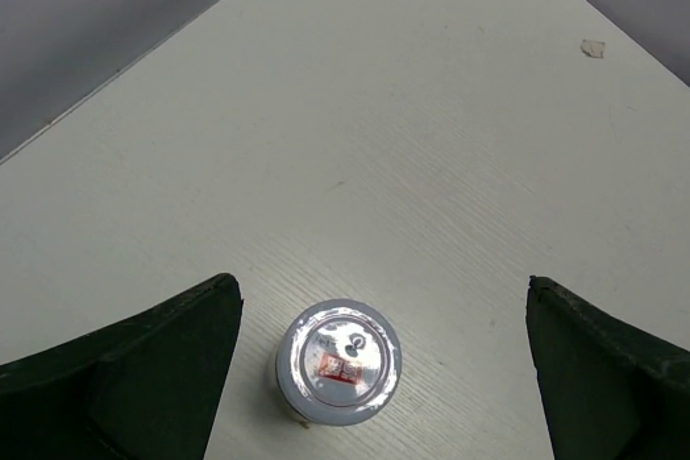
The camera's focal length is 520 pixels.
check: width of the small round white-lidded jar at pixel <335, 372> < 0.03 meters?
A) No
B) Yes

A

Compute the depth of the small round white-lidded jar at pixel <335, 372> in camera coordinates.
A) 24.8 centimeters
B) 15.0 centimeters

A

